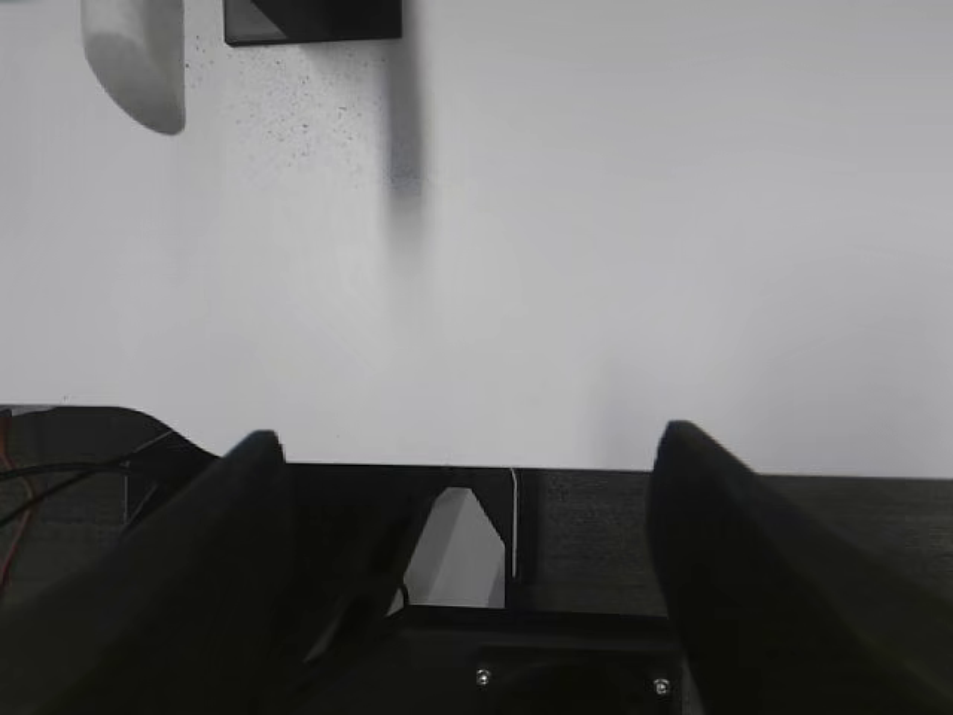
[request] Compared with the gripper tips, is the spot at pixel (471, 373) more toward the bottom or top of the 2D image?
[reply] The spot at pixel (471, 373) is closer to the top edge than the gripper tips.
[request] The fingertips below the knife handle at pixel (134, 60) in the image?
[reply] Yes.
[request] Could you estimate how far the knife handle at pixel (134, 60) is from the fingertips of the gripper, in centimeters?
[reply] Distance from the claw tips to the knife handle at pixel (134, 60) is estimated at 13.0 centimeters.
